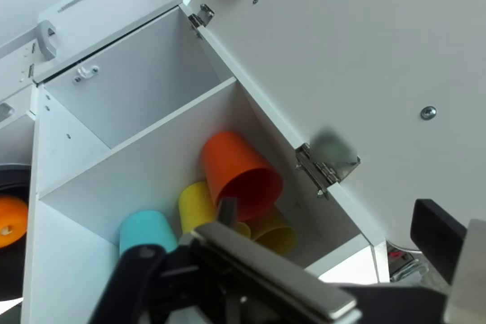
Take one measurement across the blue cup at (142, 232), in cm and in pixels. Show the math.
Actual size ~ 5.9 cm
Endpoints: (119, 234), (171, 230)
Apparent size = sqrt((171 - 119)**2 + (234 - 230)**2) = 52 px
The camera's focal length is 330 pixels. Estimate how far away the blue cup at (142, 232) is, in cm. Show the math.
Depth = focal length * actual size / apparent size = 330 * 5.9 / 52 = 37.4 cm
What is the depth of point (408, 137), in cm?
22.0
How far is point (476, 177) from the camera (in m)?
0.191
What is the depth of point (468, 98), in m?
0.205
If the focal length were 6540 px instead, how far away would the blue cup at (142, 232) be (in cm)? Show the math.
Depth = focal length * actual size / apparent size = 6540 * 5.9 / 52 = 742.0 cm
